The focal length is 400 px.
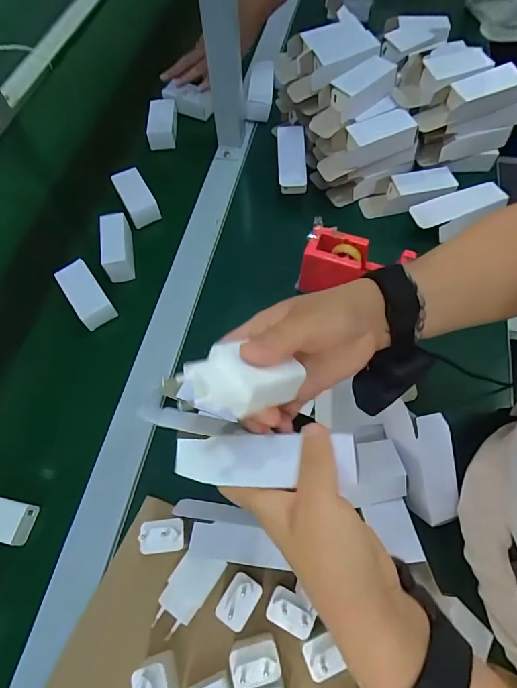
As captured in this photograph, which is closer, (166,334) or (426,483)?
(426,483)

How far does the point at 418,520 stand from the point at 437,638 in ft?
0.644

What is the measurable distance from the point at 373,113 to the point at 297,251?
0.220m

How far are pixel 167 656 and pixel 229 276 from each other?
525 mm

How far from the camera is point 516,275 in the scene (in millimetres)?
305

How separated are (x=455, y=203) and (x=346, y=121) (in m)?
0.191

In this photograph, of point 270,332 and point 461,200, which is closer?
point 270,332

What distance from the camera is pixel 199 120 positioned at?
736 mm

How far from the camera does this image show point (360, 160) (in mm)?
554

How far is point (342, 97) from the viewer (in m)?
0.537

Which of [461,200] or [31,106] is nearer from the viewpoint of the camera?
[461,200]

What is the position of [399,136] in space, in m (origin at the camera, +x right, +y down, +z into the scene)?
(0.191, -0.282, 0.541)

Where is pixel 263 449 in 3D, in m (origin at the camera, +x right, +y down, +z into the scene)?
(0.003, 0.062, 0.234)

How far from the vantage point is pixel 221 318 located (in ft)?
2.454

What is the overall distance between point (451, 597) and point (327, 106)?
1.977 feet

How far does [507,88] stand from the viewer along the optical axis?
0.511 metres

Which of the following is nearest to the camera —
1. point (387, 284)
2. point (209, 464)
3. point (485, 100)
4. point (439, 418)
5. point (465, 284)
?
point (209, 464)

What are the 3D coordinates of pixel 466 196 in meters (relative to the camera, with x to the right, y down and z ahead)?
(0.294, -0.209, 0.563)

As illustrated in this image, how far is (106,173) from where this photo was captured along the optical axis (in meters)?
0.893

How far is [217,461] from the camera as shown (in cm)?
22.2

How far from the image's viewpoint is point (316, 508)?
0.198 metres

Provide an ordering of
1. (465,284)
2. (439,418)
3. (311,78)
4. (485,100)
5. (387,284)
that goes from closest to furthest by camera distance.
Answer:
(387,284)
(465,284)
(439,418)
(485,100)
(311,78)

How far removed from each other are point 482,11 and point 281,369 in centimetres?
97.9
